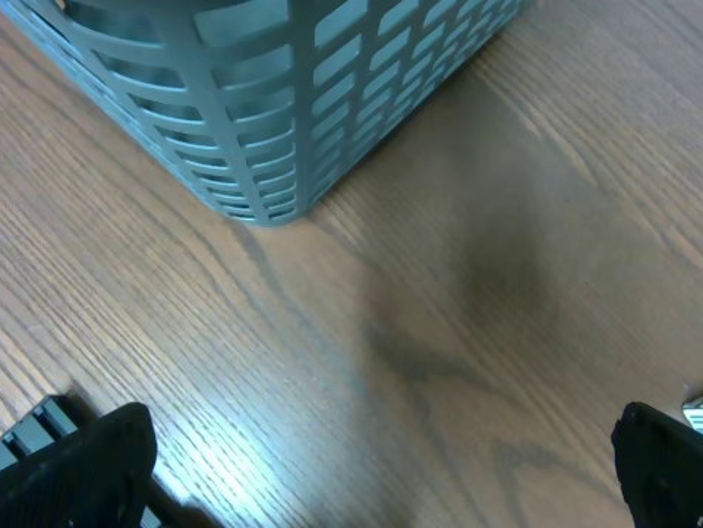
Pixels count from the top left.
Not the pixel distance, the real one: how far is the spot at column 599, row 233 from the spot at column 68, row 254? 39.7 cm
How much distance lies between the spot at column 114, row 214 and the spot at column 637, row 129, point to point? 42.8 cm
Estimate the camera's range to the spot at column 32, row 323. 33.0 cm
